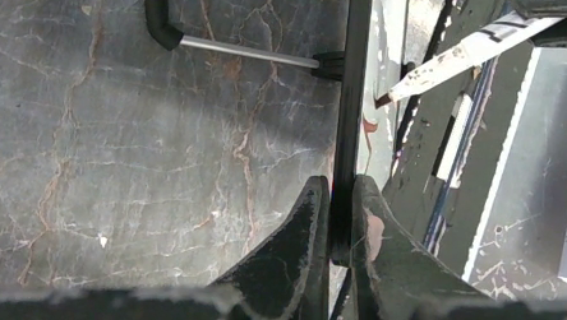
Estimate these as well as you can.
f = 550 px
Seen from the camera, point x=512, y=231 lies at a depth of 48 centimeters.
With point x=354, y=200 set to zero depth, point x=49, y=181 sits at 13 centimeters.
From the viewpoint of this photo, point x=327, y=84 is 34 centimeters away.
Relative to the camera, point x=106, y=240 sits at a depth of 27 centimeters.
